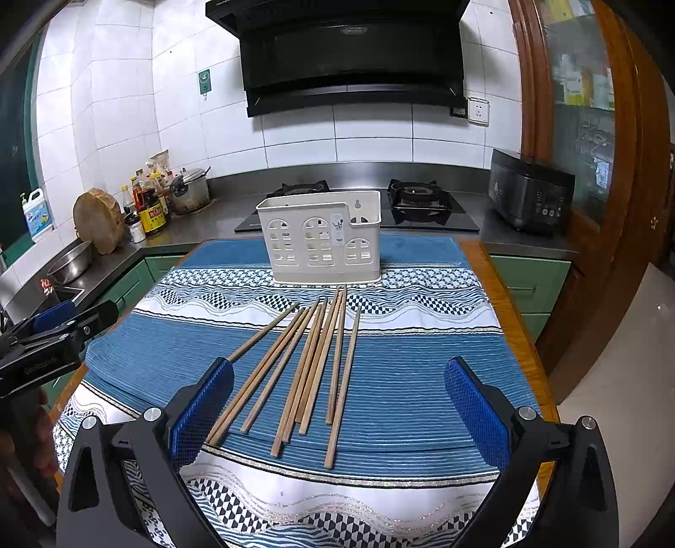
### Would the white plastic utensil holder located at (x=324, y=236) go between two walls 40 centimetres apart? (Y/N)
Y.

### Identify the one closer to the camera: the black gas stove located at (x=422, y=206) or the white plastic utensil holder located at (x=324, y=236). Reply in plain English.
Comparing the black gas stove located at (x=422, y=206) with the white plastic utensil holder located at (x=324, y=236), the nearer to the camera is the white plastic utensil holder.

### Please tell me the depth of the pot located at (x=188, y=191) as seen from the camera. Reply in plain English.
Relative to the camera, the pot located at (x=188, y=191) sits at a depth of 0.992 metres.

